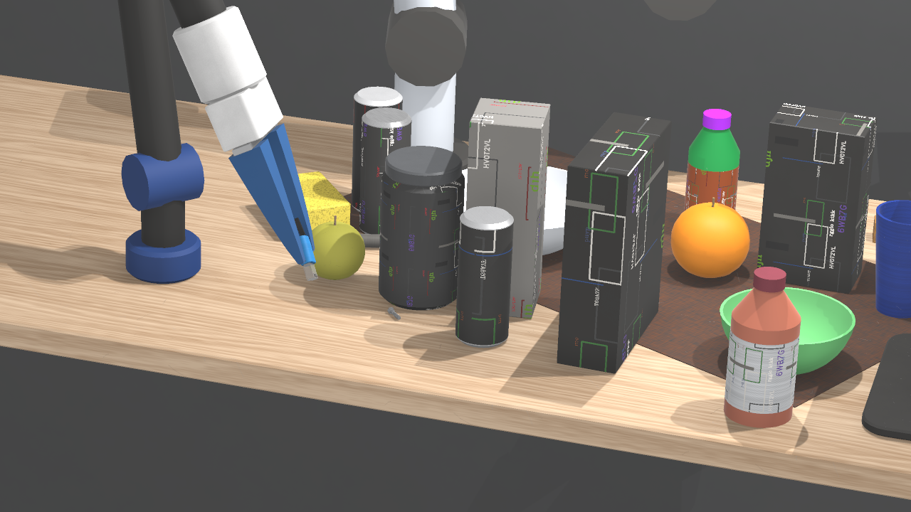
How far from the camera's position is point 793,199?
114.44 inches

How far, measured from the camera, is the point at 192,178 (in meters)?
2.868

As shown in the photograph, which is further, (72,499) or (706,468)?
(72,499)

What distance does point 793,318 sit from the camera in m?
2.614

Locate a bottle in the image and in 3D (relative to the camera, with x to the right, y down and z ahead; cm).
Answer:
[763, 353], at (28.7, 9.1, 261.2)

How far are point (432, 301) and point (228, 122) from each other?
1.171 ft

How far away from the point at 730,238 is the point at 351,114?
33.90 inches

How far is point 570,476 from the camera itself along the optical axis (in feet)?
12.321

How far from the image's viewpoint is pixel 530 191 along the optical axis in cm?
278.8

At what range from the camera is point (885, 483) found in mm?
2584

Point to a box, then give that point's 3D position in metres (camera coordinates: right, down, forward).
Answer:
[613,241], at (0.151, -0.014, 2.681)

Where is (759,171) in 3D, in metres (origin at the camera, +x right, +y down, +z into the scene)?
(0.380, -0.107, 3.509)

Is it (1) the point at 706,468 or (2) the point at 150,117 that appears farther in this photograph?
(1) the point at 706,468

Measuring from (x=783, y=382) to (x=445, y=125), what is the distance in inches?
25.47

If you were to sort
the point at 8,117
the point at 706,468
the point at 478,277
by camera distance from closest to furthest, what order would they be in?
the point at 478,277, the point at 8,117, the point at 706,468

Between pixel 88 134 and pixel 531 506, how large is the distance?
889 millimetres

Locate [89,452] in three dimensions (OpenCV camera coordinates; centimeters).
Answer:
(-51.9, 27.9, 396.7)

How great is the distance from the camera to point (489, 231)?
2725 mm

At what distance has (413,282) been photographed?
283.7 centimetres
